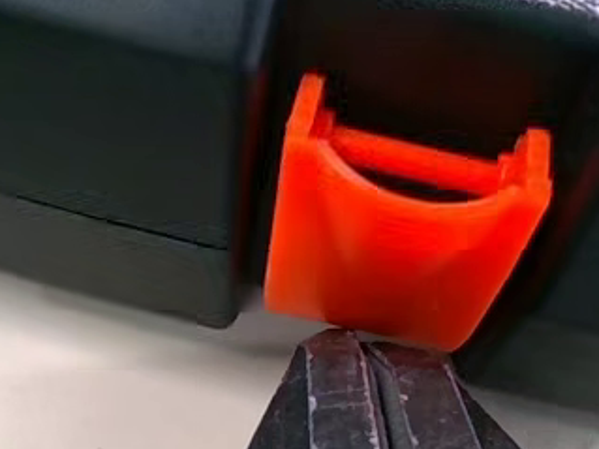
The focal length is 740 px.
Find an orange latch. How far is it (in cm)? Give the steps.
Location: (365, 256)
Edges: (278, 188), (522, 248)
Span in pixels = sqrt((522 - 278)^2 + (248 - 188)^2) = 251 px
Actual span ≈ 2.5 cm
Depth = focal length * actual span / span in pixels = 740 * 2.5 / 251 = 7.4 cm
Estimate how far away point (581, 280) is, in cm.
7.9
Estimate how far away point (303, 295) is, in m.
0.084
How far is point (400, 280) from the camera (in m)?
0.078
